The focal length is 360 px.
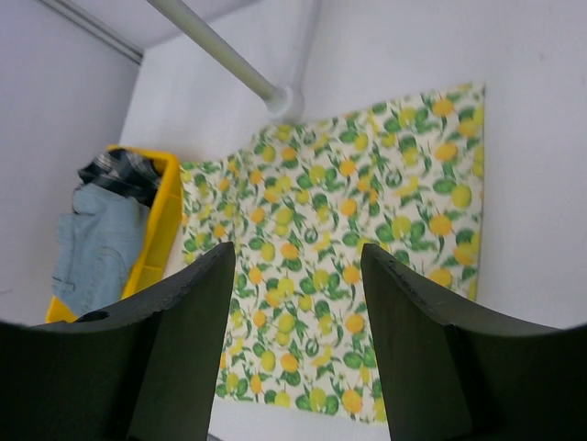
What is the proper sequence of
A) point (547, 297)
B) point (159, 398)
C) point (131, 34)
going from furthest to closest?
point (131, 34), point (547, 297), point (159, 398)

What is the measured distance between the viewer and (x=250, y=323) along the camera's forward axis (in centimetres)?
47.2

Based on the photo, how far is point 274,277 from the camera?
0.464 metres

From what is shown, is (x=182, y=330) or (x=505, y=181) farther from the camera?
(x=505, y=181)

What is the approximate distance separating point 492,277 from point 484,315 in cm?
30.7

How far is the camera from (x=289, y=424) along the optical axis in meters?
0.410

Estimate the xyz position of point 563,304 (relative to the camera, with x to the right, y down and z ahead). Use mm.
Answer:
(231, 81, 307)

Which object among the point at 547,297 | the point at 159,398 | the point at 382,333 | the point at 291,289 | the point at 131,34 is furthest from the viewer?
the point at 131,34

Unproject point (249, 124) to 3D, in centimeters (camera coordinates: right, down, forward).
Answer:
(-6.7, -13.9, 60.3)

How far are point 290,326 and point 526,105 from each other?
13.83 inches

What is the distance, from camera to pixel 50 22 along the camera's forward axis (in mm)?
797

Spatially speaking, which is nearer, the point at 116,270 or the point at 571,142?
the point at 571,142

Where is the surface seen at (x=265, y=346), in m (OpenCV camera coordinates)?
(-0.032, 0.167, 0.449)

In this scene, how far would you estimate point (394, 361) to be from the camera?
0.332ft

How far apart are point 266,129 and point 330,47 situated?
0.533 ft

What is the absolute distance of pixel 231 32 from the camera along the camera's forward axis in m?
0.711

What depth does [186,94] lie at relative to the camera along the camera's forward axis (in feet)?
2.437

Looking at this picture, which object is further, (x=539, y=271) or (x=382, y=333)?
(x=539, y=271)

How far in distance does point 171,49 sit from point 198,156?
335mm

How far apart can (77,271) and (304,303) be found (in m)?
0.465

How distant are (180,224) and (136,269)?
0.100 metres

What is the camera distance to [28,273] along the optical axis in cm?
76.2

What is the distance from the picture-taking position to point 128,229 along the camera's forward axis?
1.893ft
